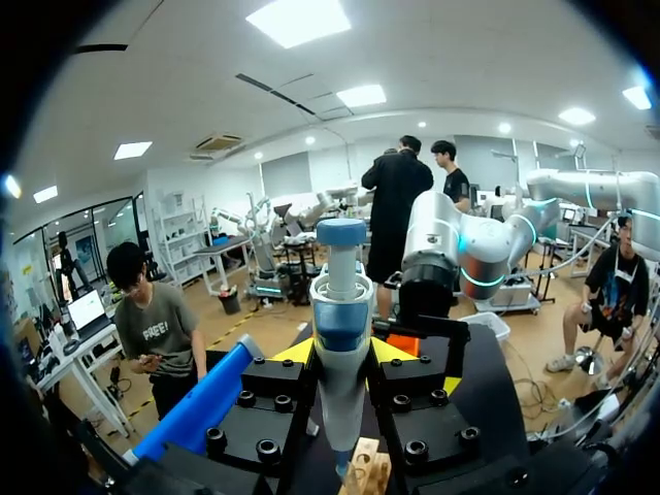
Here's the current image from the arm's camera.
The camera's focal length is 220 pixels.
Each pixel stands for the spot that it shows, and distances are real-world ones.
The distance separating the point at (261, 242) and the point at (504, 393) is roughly 294 cm.
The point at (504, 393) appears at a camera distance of 35 cm.
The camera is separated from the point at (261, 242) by 283 cm.
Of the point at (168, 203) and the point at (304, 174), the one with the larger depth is the point at (304, 174).
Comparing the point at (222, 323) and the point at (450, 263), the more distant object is the point at (222, 323).
